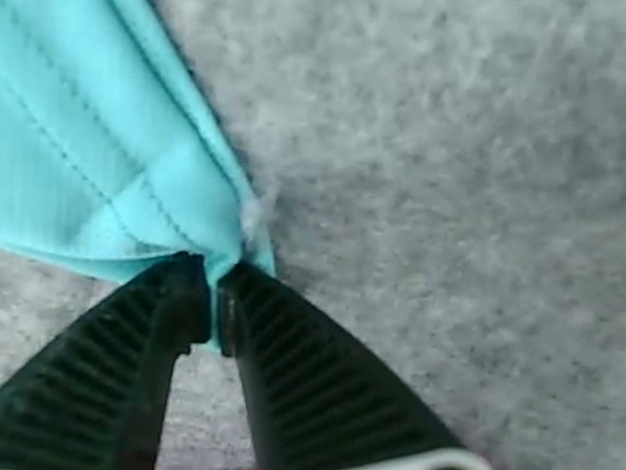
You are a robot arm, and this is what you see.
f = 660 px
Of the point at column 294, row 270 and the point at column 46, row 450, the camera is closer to the point at column 46, row 450.
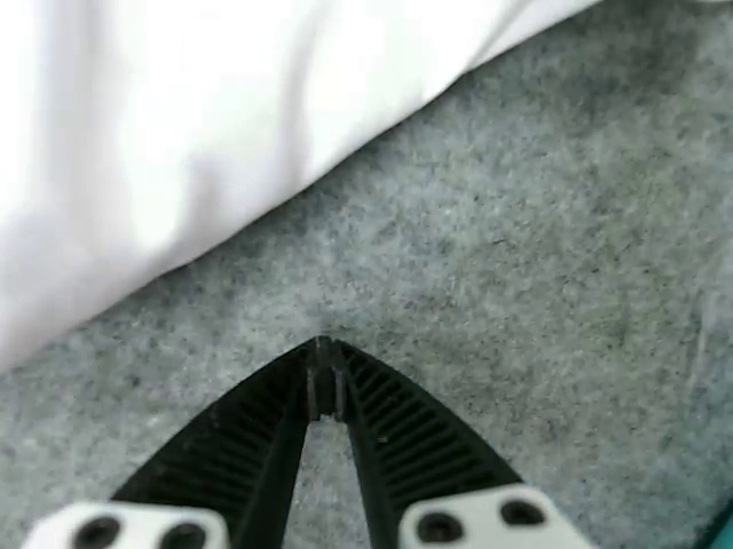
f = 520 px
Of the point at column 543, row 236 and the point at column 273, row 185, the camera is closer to the point at column 273, row 185.
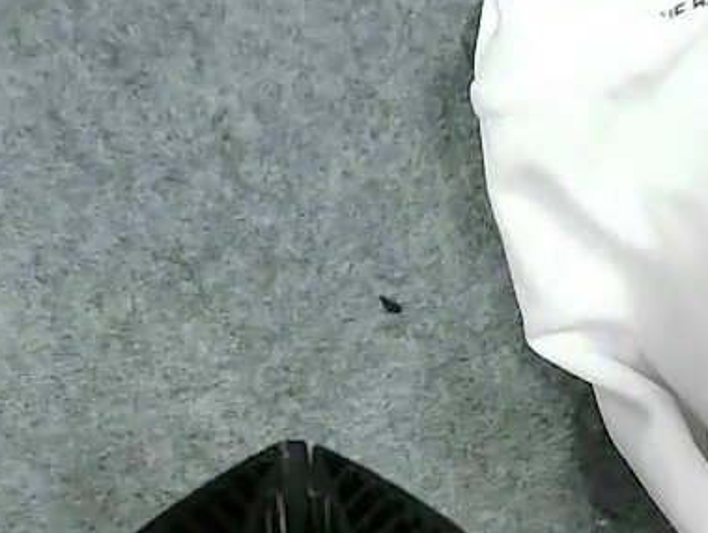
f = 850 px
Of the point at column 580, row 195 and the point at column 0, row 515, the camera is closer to the point at column 580, row 195.
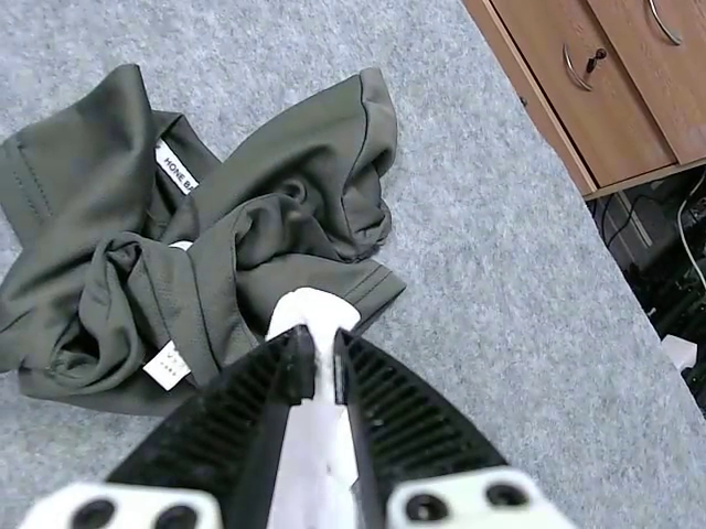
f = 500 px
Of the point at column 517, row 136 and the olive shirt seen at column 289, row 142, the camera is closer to the olive shirt seen at column 289, row 142.
